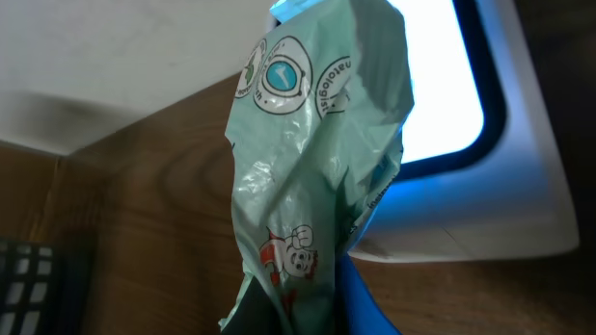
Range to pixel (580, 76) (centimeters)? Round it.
13 centimeters.

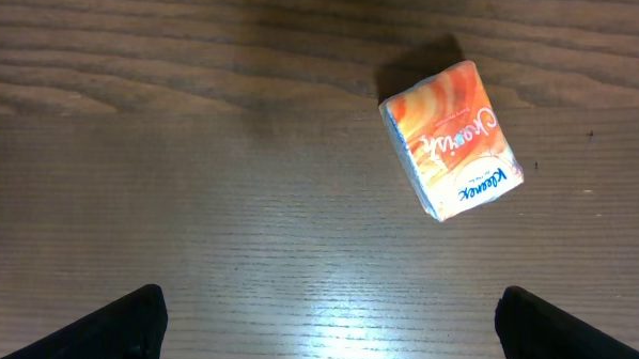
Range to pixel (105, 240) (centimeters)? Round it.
22 centimeters.

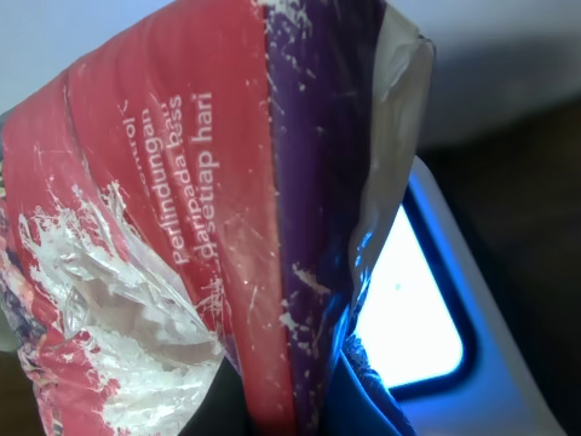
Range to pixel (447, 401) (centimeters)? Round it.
12 centimeters.

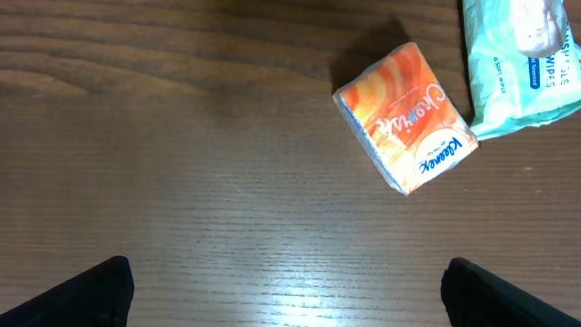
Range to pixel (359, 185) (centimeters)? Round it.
22 centimeters.

